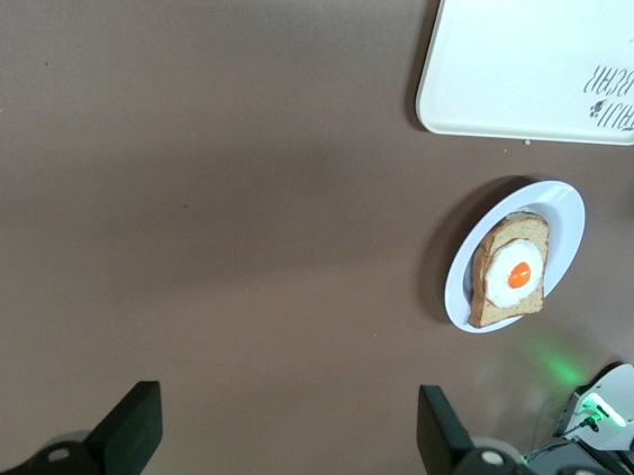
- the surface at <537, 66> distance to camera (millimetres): 446
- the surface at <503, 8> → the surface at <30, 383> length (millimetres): 547
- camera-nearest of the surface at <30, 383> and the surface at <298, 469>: surface at <30, 383>
